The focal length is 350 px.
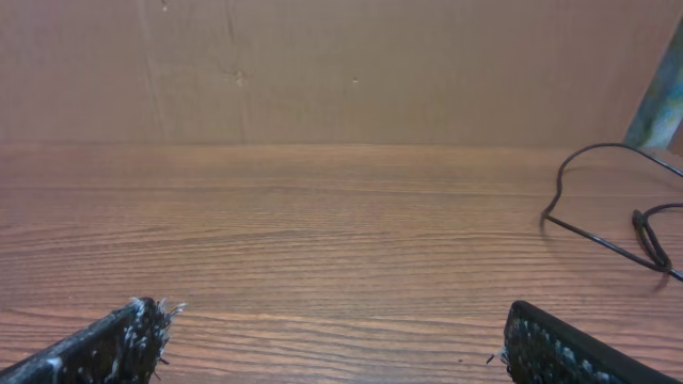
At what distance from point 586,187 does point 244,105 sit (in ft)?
1.781

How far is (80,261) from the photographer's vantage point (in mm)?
357

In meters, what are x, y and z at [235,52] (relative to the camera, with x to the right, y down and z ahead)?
(-0.165, -0.220, 0.552)

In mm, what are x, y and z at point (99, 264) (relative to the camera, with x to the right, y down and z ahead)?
(-246, 76, 354)

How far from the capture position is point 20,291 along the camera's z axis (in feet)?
1.059

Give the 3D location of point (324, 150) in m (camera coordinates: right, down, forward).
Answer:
(-0.023, -0.067, 0.595)

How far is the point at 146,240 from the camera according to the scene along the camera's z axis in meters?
0.388

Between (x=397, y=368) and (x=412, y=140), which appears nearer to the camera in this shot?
(x=397, y=368)

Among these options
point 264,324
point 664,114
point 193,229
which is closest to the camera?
point 264,324

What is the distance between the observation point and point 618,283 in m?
0.330

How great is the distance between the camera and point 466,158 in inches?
22.36

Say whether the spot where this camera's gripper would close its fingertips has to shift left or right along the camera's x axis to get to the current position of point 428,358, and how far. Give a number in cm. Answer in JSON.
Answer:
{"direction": "right", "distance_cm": 6.9}

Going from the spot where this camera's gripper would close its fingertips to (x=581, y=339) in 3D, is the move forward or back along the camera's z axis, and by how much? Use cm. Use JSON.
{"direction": "back", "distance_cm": 2.4}

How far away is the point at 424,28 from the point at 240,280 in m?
0.447

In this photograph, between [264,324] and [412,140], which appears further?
[412,140]

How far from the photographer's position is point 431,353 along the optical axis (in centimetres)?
26.7

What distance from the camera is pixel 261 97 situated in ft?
1.927

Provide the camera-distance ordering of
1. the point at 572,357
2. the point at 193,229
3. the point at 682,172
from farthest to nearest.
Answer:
1. the point at 682,172
2. the point at 193,229
3. the point at 572,357

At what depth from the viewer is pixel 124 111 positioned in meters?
0.605

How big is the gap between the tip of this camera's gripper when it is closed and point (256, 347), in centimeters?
20.9

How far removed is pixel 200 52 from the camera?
554mm

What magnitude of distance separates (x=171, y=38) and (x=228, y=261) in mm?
395

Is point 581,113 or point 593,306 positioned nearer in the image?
point 593,306

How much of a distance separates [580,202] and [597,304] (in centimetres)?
19.2

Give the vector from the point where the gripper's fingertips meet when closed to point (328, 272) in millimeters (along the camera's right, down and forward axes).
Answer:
(-10, 47, 249)

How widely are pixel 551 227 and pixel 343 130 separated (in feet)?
1.155

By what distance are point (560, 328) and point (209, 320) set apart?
0.282m
